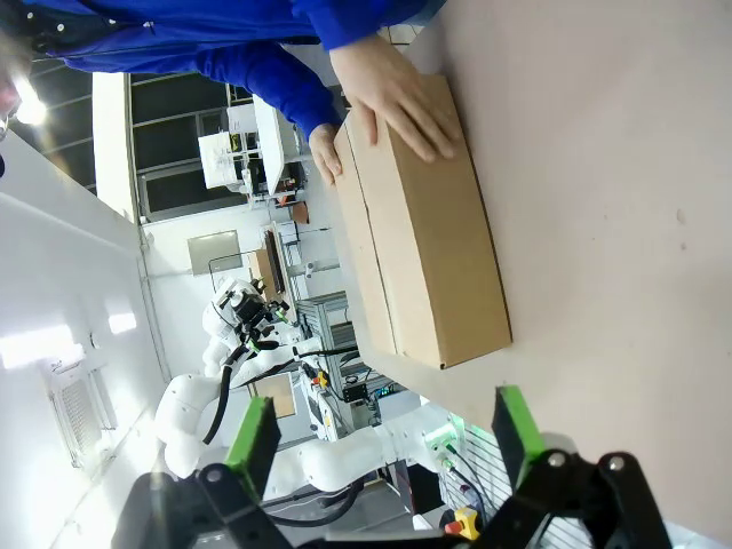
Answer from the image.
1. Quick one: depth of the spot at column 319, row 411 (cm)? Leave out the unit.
254.9
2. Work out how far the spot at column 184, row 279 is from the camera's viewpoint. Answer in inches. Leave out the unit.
202.9
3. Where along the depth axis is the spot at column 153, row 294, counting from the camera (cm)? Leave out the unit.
498.9
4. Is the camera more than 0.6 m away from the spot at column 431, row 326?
No
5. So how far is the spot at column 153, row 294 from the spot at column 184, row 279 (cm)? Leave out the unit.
47.3
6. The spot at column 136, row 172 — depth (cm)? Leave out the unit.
480.9
